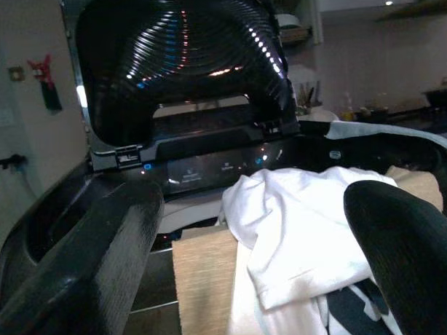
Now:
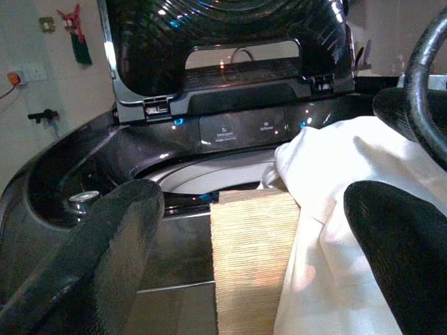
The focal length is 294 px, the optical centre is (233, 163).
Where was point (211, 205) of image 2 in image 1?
[173, 242]
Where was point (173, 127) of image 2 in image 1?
[143, 172]
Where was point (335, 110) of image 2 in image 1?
[285, 149]
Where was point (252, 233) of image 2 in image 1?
[204, 261]
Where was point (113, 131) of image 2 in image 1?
[88, 180]
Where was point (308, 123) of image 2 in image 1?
[263, 160]
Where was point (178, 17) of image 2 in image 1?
[143, 80]
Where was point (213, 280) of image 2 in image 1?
[177, 300]
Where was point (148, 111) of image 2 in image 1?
[120, 159]
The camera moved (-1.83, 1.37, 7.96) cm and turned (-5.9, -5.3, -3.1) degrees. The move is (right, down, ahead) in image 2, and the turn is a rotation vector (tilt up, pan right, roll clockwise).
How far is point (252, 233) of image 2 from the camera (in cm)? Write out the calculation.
Same point in image 1: (204, 261)
Lens distortion: small
Corrected for the turn = (204, 261) rotated by (5.9, 5.3, 3.1) degrees = (227, 227)
Parallax in x = 227 - 252 = -25 px
Pixels from centre = 227 - 233 = -6 px
Depth = (focal length * move right - pixels from centre * move ahead) / parallax = (294 * (-1.83) - (-6) * 7.96) / (-25) = (-538.02 - (-47.76)) / (-25) = -490.26 / (-25) = 19.6 cm
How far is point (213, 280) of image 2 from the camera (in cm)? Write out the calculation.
Same point in image 1: (177, 300)
Lens distortion: small
Corrected for the turn = (177, 300) rotated by (5.9, 5.3, 3.1) degrees = (200, 261)
Parallax in y = 261 - 280 = -19 px
Pixels from centre = 261 - 163 = 98 px
Depth = (focal length * move down - pixels from centre * move ahead) / parallax = (294 * 1.37 - 98 * 7.96) / (-19) = (402.78 - 780.08) / (-19) = -377.3 / (-19) = 19.9 cm
